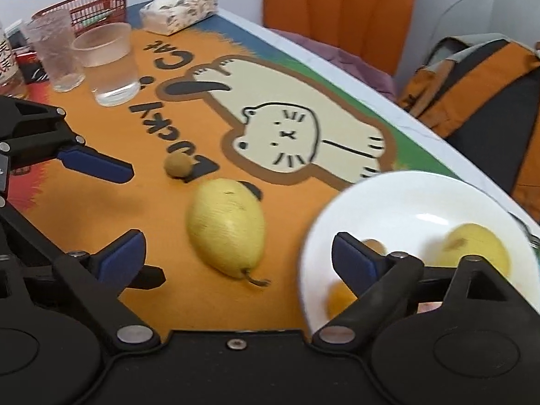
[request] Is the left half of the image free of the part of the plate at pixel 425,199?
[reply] Yes
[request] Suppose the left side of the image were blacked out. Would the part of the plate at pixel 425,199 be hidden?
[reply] No
